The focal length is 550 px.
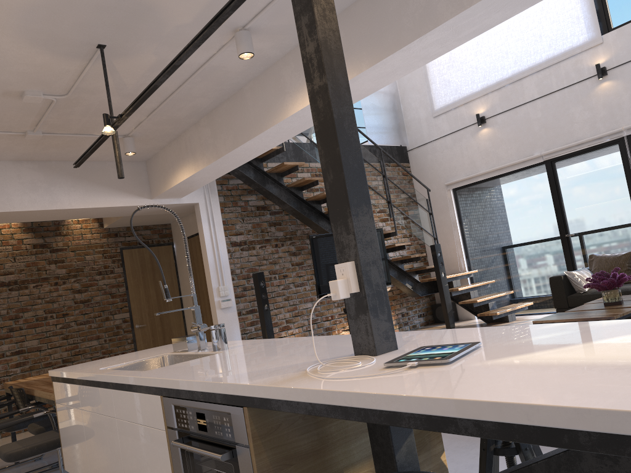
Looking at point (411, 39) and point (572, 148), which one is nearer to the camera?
point (411, 39)

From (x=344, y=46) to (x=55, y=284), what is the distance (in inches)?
209

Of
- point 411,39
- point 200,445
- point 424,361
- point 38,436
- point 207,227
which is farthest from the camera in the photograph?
point 207,227

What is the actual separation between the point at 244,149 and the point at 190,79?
849mm

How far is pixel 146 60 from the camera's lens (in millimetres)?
3761

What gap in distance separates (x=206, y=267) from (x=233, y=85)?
8.85 feet

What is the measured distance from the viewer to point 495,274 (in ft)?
26.5

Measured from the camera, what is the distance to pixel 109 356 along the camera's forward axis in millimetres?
7351

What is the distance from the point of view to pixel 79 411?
300 cm

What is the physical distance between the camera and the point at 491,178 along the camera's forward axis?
26.2 feet

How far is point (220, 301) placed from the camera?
6.50 m

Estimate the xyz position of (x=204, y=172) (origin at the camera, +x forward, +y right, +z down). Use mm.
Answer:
(5383, -1096, -711)

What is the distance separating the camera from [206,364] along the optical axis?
2240mm

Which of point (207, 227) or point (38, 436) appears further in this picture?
point (207, 227)

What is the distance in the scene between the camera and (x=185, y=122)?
16.9ft

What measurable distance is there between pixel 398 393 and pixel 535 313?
7188 mm

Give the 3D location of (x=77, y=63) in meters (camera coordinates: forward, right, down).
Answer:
(3.63, -1.58, -1.21)

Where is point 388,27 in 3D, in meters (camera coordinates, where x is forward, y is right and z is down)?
(3.26, 0.44, -1.30)

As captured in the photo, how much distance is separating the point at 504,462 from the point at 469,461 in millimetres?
204

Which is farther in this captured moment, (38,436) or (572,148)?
(572,148)

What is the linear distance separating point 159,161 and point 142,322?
2.74 metres

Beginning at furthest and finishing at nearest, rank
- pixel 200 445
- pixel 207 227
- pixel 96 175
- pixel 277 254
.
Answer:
1. pixel 277 254
2. pixel 207 227
3. pixel 96 175
4. pixel 200 445

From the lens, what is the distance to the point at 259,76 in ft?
14.3
